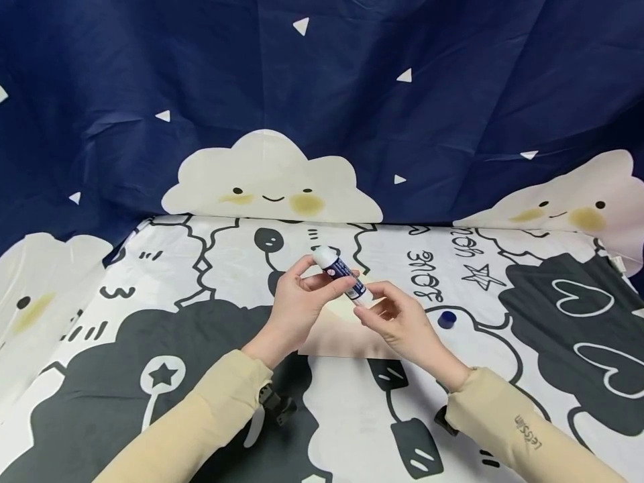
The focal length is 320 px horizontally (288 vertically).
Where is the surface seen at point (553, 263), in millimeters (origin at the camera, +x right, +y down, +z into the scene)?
(491, 51, 651)

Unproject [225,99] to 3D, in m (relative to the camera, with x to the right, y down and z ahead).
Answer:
(-0.154, -0.252, 0.520)

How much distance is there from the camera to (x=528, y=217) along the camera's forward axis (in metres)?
0.713

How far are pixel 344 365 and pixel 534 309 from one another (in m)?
0.369

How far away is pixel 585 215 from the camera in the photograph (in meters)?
0.681

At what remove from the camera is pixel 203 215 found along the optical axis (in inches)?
30.41

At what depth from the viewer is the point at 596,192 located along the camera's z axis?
25.26 inches

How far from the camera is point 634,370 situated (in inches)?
18.84

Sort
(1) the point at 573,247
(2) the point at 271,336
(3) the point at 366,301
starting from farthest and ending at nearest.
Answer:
(1) the point at 573,247 > (3) the point at 366,301 > (2) the point at 271,336

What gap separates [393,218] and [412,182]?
0.108m

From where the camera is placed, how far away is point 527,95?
477 millimetres

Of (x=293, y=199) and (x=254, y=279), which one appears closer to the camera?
(x=254, y=279)

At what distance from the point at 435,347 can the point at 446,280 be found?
0.299 m

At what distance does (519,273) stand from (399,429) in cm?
41.5

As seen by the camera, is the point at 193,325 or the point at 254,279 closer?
the point at 193,325

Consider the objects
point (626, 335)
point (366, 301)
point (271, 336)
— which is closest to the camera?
point (271, 336)

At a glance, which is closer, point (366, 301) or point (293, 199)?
point (366, 301)

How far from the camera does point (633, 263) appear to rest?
59.3 centimetres

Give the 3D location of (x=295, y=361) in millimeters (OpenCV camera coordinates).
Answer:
(-41, 206, 499)

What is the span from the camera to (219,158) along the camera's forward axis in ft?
1.999

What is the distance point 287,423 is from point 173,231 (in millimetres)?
501

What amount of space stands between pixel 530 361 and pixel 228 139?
0.650 meters

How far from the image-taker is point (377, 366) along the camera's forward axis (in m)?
0.486
